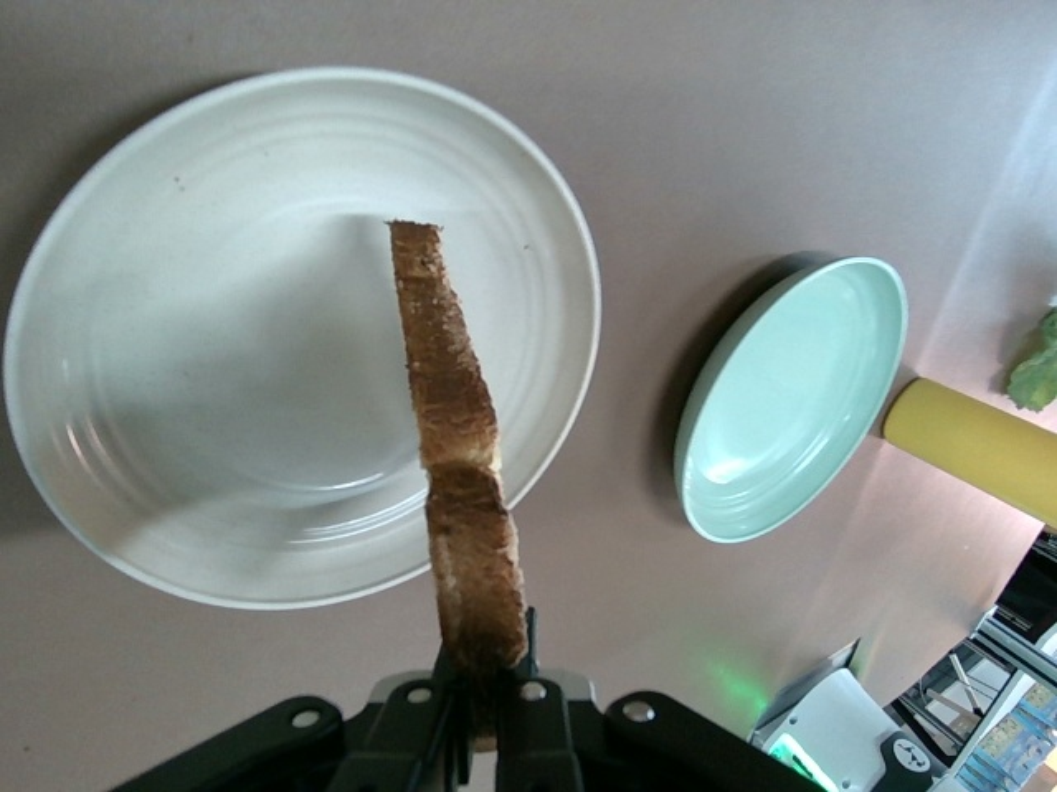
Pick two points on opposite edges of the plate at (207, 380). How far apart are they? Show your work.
True span ≈ 19.5 cm
Edges: (56, 514), (545, 156)
Span in the image = √((545 - 56)² + (514 - 156)²) = 606 px
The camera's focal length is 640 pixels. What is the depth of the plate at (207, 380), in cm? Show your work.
Depth = focal length · true span / span in the image = 640 · 19.5 / 606 = 20.6 cm
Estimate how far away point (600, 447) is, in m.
0.351
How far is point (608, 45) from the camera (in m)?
0.245
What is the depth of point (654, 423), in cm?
36.8
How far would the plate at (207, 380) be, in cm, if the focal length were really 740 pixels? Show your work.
Depth = focal length · true span / span in the image = 740 · 19.5 / 606 = 23.8 cm
